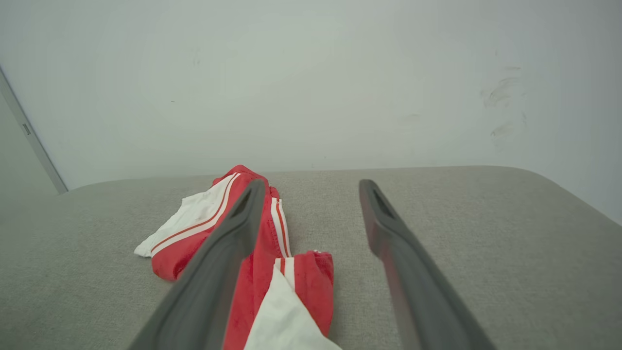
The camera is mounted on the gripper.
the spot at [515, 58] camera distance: 500 millimeters
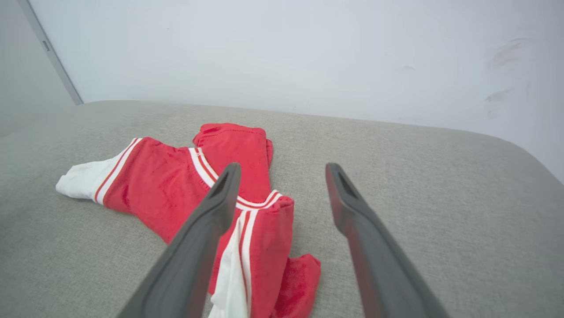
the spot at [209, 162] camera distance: 258 millimeters
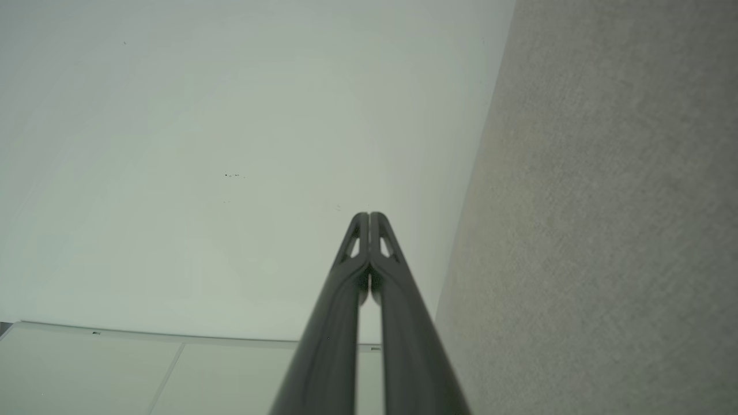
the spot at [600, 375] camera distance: 157 millimeters
